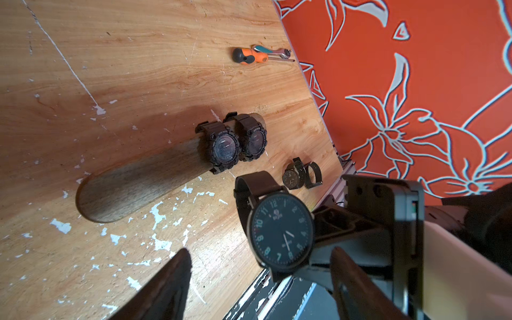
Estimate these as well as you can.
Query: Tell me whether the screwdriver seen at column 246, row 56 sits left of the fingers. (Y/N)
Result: Y
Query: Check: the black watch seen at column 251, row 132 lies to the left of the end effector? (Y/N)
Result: Y
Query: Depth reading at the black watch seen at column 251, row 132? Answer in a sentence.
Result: The depth of the black watch seen at column 251, row 132 is 0.268 m.
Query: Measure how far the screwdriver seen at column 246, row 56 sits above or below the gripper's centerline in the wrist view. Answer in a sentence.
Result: The up/down move of the end effector in its own frame that lines it up with the screwdriver seen at column 246, row 56 is 0.091 m up.
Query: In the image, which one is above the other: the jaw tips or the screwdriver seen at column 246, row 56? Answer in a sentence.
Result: The screwdriver seen at column 246, row 56 appears above the jaw tips in the image.
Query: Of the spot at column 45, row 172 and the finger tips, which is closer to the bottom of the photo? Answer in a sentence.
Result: The finger tips are nearer the bottom of the photo than the spot at column 45, row 172.
